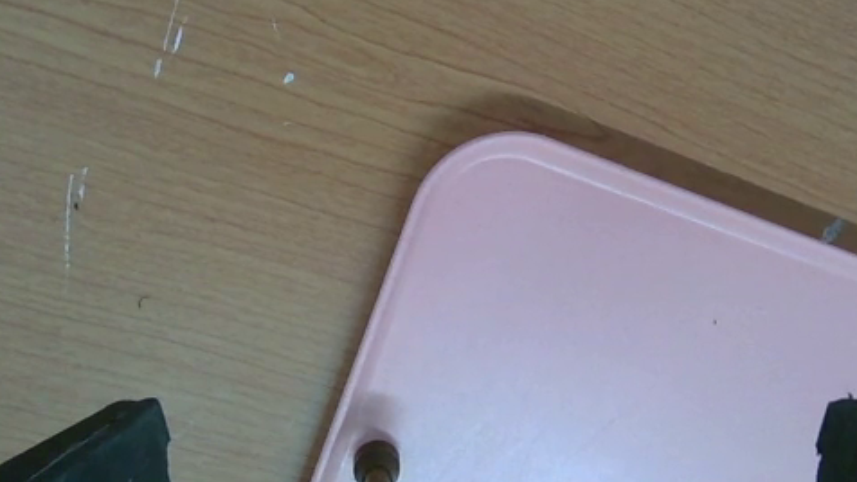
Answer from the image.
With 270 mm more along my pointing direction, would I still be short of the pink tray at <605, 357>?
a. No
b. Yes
a
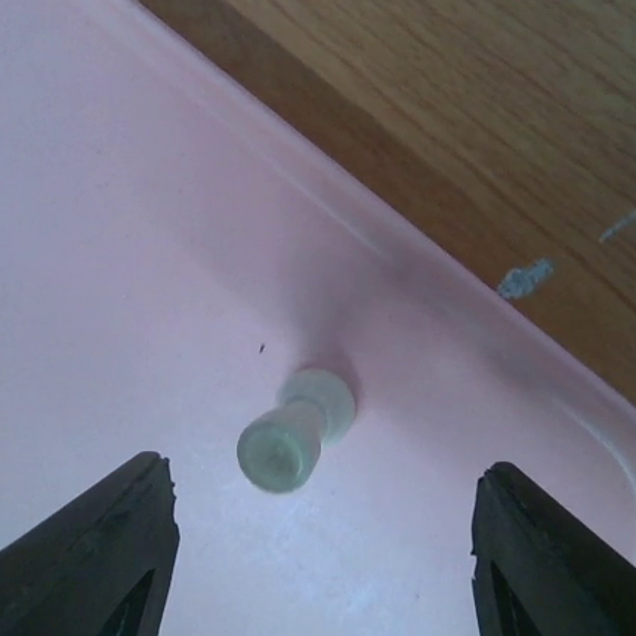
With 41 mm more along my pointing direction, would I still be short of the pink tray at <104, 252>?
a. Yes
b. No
a
